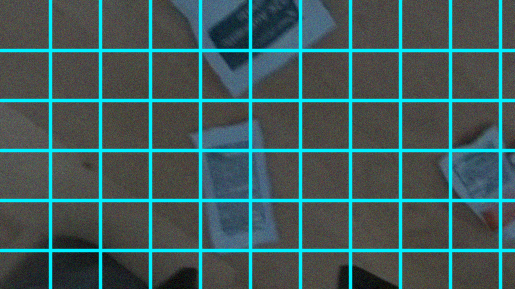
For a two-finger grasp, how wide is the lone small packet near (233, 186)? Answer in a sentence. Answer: I'd estimate 0.032 m.
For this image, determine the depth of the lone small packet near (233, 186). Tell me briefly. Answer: 0.211 m or so.
